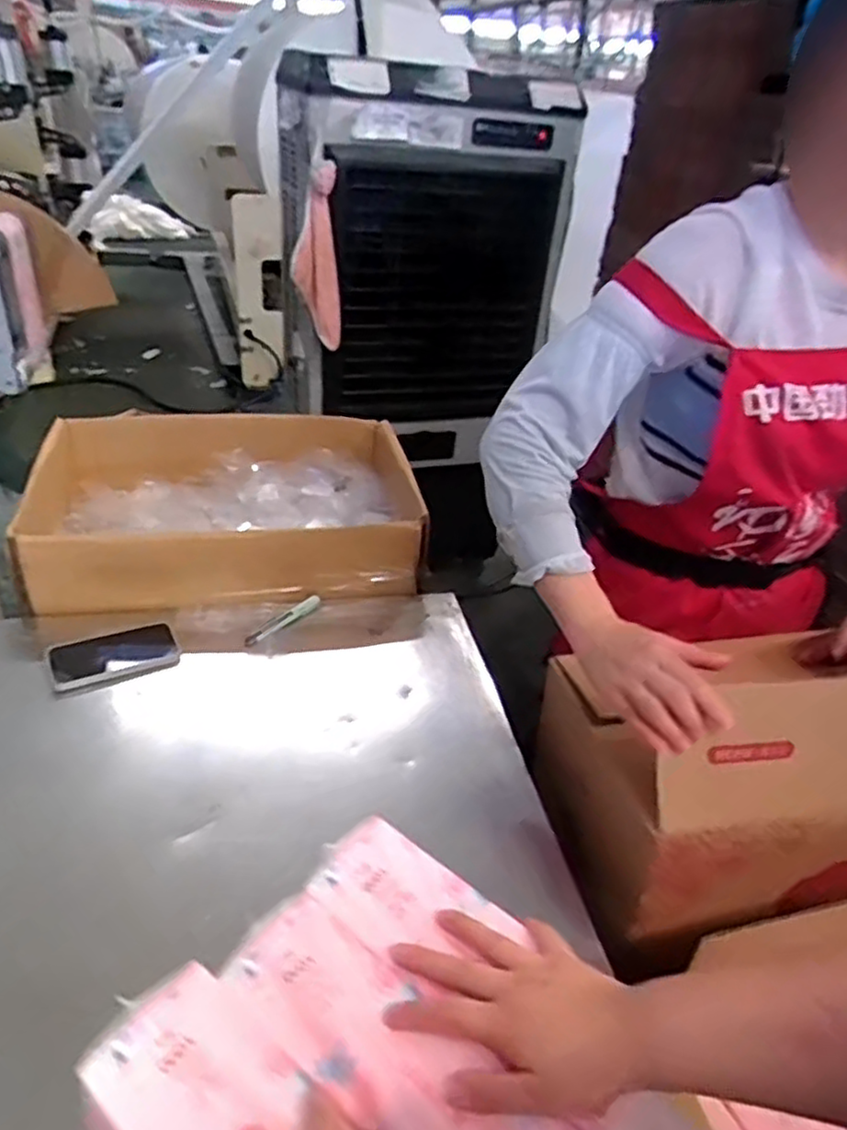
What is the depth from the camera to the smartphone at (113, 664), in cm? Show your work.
Opposite edges: (49, 672), (178, 644)
Real size parallel to the image plane ≈ 16.2 cm
Apparent size = √((178 − 49)² + (672 − 644)²) = 132 px
Focal length ≈ 710 px
Depth = focal length × real size / apparent size = 710 × 16.2 / 132 = 87.1 cm
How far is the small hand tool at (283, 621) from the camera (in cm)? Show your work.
Opposite edges: (245, 644), (321, 599)
Real size parallel to the image plane ≈ 12.1 cm
Apparent size = √((321 − 245)² + (644 − 599)²) = 88 px
Depth = focal length × real size / apparent size = 710 × 12.1 / 88 = 97.6 cm
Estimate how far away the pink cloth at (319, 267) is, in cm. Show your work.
Opposite edges: (321, 159), (327, 349)
Real size parallel to the image plane ≈ 45.3 cm
Apparent size = √((327 − 321)² + (349 − 159)²) = 190 px
Depth = focal length × real size / apparent size = 710 × 45.3 / 190 = 169.3 cm
